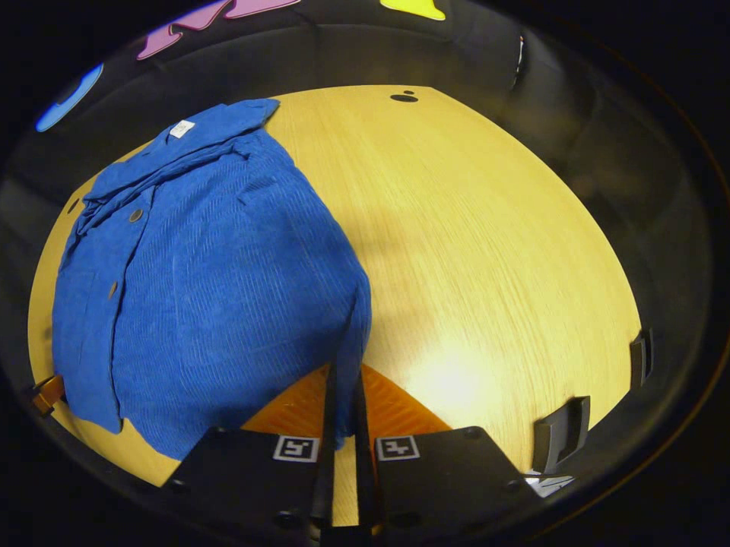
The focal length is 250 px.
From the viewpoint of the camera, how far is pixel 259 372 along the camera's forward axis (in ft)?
0.425

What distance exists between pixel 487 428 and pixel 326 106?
0.514 meters

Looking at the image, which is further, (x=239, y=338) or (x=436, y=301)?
(x=436, y=301)

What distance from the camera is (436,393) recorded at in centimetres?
14.0

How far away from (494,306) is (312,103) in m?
0.453

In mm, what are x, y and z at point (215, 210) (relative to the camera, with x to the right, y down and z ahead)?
(-136, -68, 188)

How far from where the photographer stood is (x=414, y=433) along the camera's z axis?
7.5 centimetres

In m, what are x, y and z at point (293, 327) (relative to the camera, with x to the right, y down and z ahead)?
(-0.045, 0.039, 0.145)

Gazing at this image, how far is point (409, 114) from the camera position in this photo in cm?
31.6

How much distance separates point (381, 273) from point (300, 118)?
12.58 inches

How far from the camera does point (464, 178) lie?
0.237 meters

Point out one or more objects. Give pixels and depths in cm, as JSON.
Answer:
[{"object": "garment", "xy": [208, 282], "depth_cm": 15.5}]

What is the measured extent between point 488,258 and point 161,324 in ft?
0.896

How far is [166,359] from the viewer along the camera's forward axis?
0.123m

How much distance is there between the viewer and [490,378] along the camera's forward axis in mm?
144

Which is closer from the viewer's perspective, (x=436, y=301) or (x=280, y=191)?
(x=436, y=301)

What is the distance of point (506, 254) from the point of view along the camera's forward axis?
0.632 ft

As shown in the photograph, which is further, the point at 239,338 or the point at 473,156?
the point at 473,156
